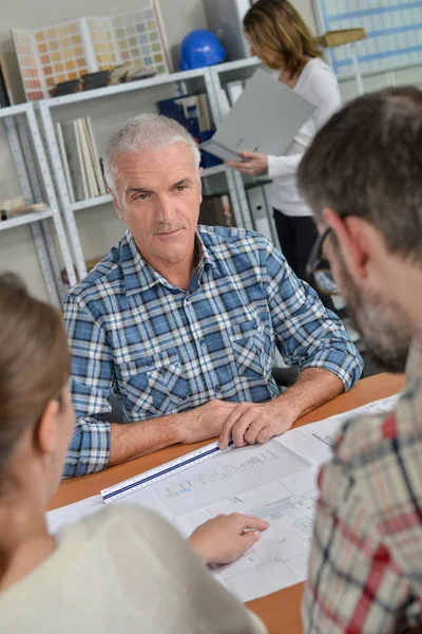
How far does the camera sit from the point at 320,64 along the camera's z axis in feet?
10.9

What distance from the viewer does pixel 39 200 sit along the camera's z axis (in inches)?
153

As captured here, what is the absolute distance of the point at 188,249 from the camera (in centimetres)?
187

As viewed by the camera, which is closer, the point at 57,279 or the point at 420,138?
the point at 420,138

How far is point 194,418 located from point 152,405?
238 mm

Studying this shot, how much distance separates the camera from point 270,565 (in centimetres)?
106

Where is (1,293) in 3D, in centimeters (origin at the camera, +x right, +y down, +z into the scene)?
(-21, -2, 77)

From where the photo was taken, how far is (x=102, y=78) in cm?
362

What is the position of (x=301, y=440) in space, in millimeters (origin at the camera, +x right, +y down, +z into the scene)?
(173, 235, 1460)

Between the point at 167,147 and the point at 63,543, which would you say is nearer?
the point at 63,543

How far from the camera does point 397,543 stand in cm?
66

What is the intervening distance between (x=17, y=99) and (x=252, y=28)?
4.14 feet

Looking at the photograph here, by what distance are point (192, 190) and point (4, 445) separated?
126cm

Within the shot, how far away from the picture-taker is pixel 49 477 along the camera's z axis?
81 cm

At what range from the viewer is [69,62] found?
12.1 ft

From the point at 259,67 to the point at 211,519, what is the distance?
3.32m

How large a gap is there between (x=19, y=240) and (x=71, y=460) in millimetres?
2564

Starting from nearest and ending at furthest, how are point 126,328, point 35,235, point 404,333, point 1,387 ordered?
1. point 1,387
2. point 404,333
3. point 126,328
4. point 35,235

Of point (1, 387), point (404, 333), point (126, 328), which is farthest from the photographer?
point (126, 328)

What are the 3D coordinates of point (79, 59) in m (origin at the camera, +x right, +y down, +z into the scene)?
(-0.64, -1.25, 3.71)

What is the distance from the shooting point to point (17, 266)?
3932mm

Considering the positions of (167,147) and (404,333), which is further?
(167,147)

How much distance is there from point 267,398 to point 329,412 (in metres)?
0.32
